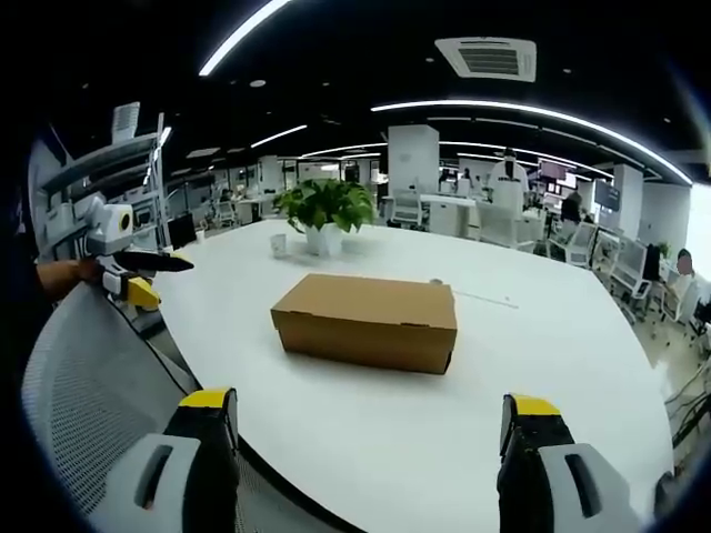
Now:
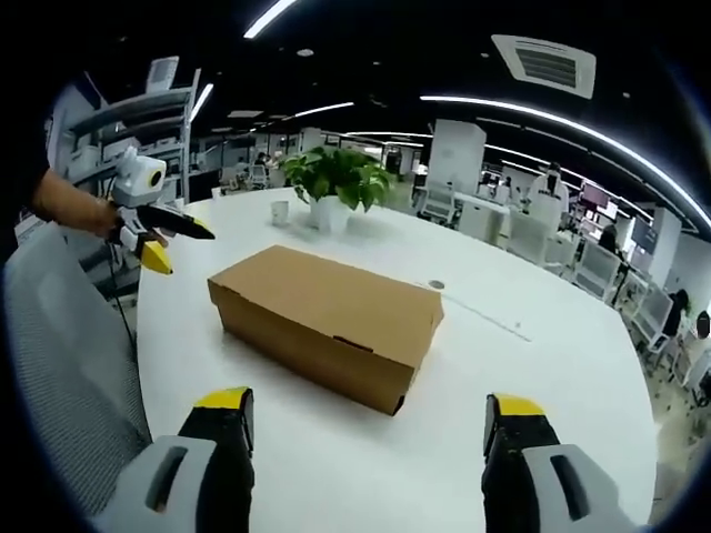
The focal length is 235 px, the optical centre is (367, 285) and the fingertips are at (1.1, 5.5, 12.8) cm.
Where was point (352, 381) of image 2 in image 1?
[408, 356]
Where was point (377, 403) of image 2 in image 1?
[430, 367]
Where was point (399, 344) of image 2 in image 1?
[439, 319]
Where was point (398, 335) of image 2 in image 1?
[436, 315]
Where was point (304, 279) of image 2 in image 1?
[353, 293]
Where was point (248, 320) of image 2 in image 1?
[313, 333]
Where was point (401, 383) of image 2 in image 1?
[449, 344]
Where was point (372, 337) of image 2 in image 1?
[421, 319]
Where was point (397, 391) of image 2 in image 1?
[446, 351]
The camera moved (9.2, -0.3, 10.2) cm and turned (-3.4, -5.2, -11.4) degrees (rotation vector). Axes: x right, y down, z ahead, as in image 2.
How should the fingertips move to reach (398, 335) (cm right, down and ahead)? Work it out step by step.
In image 1: (436, 315)
Lens distortion: small
Corrected for the turn = (436, 315) rotated by (3.4, 5.2, 11.4) degrees = (453, 317)
Parallax in x = 453 - 398 = 55 px
Pixels from centre = 453 - 367 = 86 px
Depth = (focal length · move right - pixels from centre · move ahead) / parallax = (235 · 9.2 - 86 · 10.2) / 55 = (2162 - 877.2) / 55 = 1284.8 / 55 = 23.4 cm
Right of the camera = (x - centre x) · depth / focal length = (398 - 367) · 23.4 / 235 = 3.1 cm
Down from the camera = (y - centre y) · depth / focal length = (335 - 285) · 23.4 / 235 = 5.0 cm
From the fingertips = (right, down, depth) - fingertips = (3.1, 5.0, 23.4) - (1.1, 5.5, 12.8) = (2.0, -0.5, 10.6) cm
Would the fingertips close on that exact spot? no
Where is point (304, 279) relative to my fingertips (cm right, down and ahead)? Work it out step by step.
In image 1: (353, 293)
Lens distortion: small
Corrected for the turn = (353, 293) rotated by (3.4, 5.2, 11.4) degrees = (374, 278)
Parallax in x = 374 - 304 = 70 px
Pixels from centre = 374 - 367 = 7 px
Depth = (focal length · move right - pixels from centre · move ahead) / parallax = (235 · 9.2 - 7 · 10.2) / 70 = (2162 - 71.4) / 70 = 2090.6 / 70 = 29.9 cm
Right of the camera ≈ -8.2 cm
Down from the camera ≈ -0.8 cm
From the fingertips = (right, down, depth) - fingertips = (-8.2, -0.8, 29.9) - (1.1, 5.5, 12.8) = (-9.3, -6.3, 17.1) cm
Would the fingertips close on that exact spot? no
